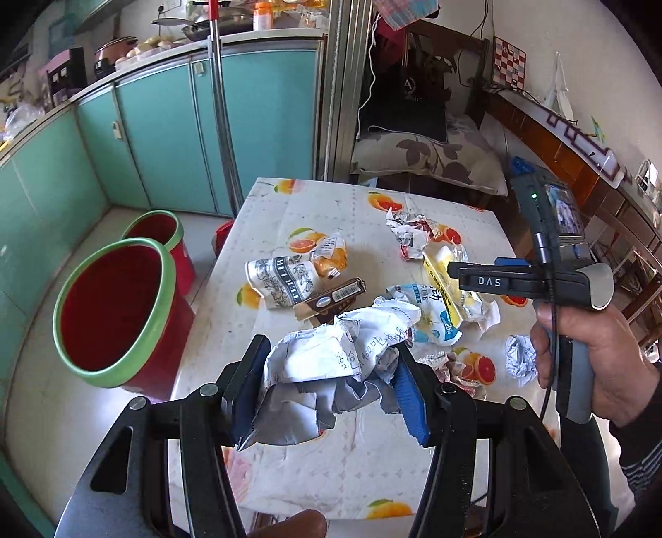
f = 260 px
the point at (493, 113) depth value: 69.2 cm.
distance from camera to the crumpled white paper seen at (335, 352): 9.4 cm.
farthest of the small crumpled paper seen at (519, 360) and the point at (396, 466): The small crumpled paper seen at (519, 360).
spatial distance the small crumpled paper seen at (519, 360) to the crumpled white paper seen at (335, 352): 30.2 cm.
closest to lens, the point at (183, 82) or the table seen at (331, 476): The table seen at (331, 476).
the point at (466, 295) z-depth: 27.4 cm.
